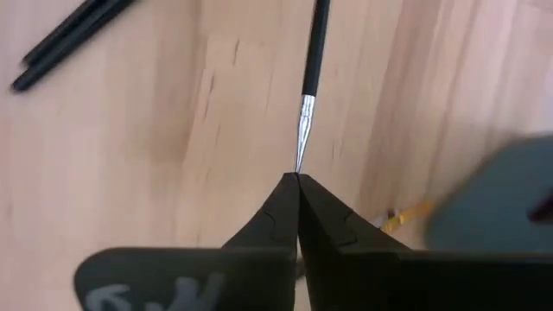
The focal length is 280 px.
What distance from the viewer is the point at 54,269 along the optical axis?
0.155 meters

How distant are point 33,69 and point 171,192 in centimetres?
9.1

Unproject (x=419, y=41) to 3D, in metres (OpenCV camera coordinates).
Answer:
(0.089, -0.071, 0.170)

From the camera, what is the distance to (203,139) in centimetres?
15.8

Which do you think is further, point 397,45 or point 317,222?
point 397,45

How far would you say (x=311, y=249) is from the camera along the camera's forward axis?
7.8cm

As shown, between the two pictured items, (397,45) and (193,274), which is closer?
(193,274)

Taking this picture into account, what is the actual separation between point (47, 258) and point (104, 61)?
0.371ft

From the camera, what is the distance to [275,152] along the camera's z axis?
16.6 cm

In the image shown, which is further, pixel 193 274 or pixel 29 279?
pixel 29 279

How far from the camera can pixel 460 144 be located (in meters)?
0.187

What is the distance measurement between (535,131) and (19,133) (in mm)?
320

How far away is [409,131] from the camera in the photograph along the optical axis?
7.04 inches

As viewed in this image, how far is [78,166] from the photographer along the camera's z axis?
14.9 centimetres

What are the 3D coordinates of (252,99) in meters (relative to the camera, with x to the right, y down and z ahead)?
(-0.012, -0.032, 0.159)

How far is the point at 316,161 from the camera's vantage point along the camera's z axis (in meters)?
0.171

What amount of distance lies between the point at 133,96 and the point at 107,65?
20 mm
